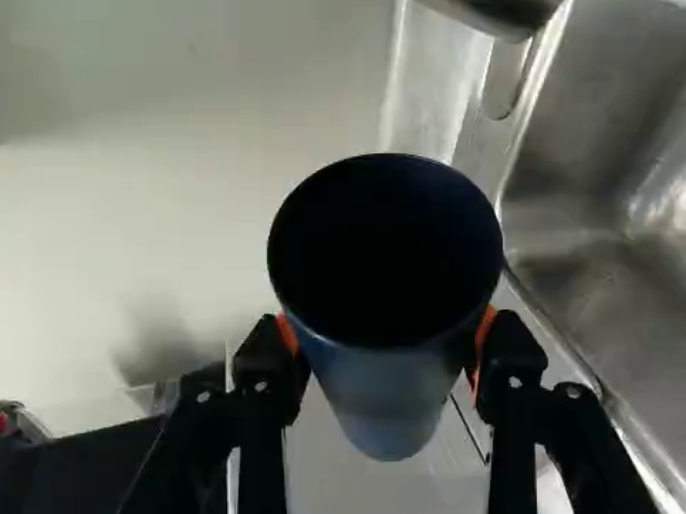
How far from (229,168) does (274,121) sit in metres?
0.08

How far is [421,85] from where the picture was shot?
1.279 feet

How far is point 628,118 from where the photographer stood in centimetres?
31.3

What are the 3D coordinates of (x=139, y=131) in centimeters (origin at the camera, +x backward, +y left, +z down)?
(-38.9, 21.8, -13.7)

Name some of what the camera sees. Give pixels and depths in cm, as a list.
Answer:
- cup (389, 386): 10.3 cm

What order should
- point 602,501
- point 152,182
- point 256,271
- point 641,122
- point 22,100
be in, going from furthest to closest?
1. point 256,271
2. point 152,182
3. point 22,100
4. point 641,122
5. point 602,501

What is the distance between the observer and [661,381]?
0.26 metres

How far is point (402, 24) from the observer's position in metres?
0.35

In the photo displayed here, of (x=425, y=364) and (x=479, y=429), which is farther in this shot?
(x=479, y=429)

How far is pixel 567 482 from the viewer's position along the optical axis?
0.11 meters

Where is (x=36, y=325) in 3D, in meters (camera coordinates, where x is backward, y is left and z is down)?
(-0.529, 0.425, 0.095)

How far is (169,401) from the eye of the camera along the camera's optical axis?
20.44 inches

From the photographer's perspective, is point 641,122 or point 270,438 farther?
point 641,122

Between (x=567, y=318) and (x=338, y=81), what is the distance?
35.7 cm

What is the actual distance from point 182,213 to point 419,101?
13.23 inches

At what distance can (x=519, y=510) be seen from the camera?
0.277 ft

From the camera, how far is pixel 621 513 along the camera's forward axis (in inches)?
3.13

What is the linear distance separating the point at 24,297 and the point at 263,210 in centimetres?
32.5
